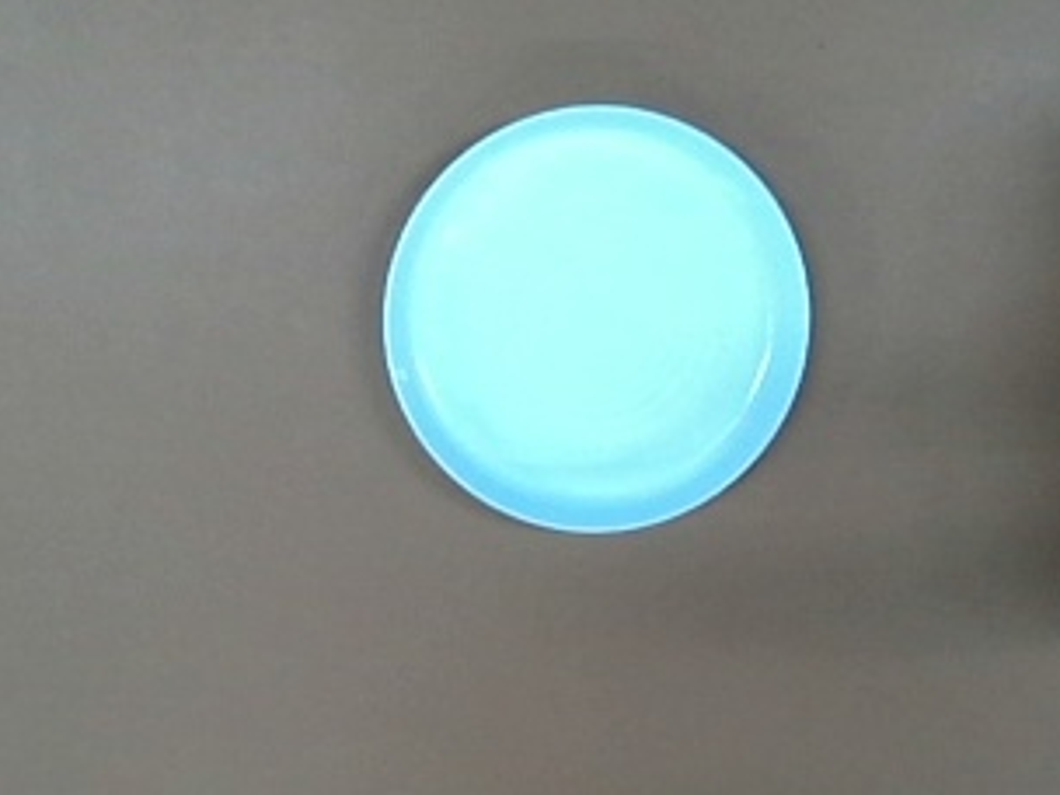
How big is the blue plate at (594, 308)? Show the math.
Physical size ~ 18.6 cm
Opposite edges: (596, 106), (596, 531)
Size in the image = 531 - 106 = 425 px
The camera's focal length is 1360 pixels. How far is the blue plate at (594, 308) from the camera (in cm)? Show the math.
Depth = focal length * physical size / size in the image = 1360 * 18.6 / 425 = 59.5 cm
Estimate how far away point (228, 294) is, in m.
0.606
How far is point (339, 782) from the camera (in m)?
0.643
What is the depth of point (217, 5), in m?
0.586
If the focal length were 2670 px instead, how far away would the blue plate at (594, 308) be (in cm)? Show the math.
Depth = focal length * physical size / size in the image = 2670 * 18.6 / 425 = 116.9 cm
